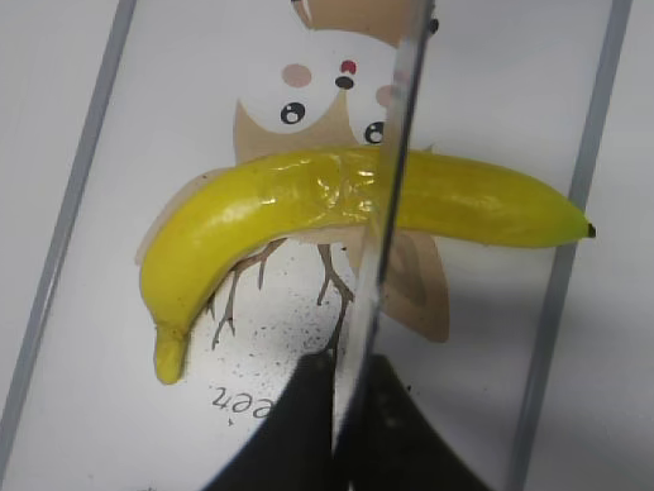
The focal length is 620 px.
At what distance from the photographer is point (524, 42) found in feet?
0.890

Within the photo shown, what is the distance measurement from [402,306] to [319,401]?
17.4 centimetres

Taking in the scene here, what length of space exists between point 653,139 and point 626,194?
0.026m

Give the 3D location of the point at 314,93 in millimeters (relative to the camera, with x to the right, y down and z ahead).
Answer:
(-6, -68, 274)

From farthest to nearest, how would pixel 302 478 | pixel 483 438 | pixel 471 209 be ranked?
pixel 483 438, pixel 471 209, pixel 302 478

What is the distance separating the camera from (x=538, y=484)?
10.56 inches

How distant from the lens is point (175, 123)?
278 mm

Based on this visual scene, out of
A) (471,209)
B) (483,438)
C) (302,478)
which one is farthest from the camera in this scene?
(483,438)

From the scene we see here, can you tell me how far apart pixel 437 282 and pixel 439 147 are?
0.059 meters

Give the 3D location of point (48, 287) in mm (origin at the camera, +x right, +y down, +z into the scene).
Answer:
(-123, 19, 278)

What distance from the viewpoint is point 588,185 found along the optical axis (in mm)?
269

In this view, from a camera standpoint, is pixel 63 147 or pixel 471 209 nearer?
pixel 471 209

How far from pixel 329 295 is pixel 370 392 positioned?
0.556 ft

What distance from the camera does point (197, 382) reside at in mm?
272

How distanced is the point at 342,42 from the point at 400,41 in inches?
1.01

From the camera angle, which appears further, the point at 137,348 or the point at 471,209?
the point at 137,348

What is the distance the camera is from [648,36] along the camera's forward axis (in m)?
0.272

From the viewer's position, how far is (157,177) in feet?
0.910

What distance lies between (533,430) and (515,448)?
0.43 inches

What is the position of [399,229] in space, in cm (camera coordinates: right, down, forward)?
(3.1, -0.7, 26.9)

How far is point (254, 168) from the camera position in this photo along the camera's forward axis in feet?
0.792

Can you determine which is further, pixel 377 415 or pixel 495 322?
pixel 495 322

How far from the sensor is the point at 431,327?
26.8 cm
